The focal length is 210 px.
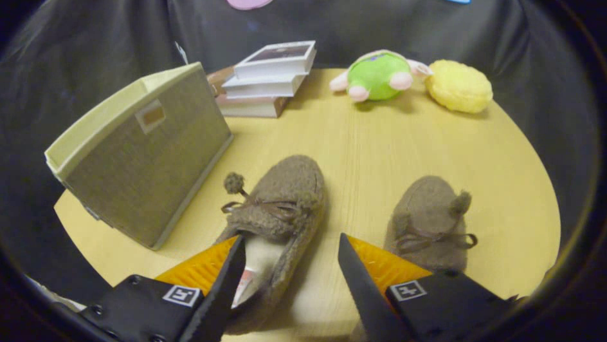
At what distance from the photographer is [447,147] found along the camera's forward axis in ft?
0.981

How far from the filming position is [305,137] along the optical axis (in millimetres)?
371

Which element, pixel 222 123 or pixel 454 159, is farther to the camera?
pixel 222 123

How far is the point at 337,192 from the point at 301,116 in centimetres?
22.2

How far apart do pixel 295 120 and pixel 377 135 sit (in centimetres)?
16.5

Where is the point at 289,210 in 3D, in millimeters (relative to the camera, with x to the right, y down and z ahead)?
(-12, 39, 177)

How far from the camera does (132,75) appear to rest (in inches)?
21.98

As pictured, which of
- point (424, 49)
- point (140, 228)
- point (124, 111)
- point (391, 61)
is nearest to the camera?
point (124, 111)

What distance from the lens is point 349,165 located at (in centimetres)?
30.7

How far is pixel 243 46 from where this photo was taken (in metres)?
0.784

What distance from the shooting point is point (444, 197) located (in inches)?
6.57

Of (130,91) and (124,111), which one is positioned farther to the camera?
(130,91)

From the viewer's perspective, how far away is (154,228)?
0.228 meters

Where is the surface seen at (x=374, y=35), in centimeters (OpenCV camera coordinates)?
(28.3, -58.7, 61.4)

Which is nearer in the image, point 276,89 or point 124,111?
point 124,111

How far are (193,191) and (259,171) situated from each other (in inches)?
4.52

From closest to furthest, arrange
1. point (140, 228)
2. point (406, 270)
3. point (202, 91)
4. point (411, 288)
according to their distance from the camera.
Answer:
point (411, 288), point (406, 270), point (140, 228), point (202, 91)

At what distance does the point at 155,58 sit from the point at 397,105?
1000mm

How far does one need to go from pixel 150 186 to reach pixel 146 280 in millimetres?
201

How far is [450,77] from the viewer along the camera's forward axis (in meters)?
0.336

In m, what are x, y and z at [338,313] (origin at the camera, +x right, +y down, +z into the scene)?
(0.037, 0.166, 0.165)

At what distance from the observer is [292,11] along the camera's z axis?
61.0 cm

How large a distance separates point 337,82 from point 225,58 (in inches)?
28.55
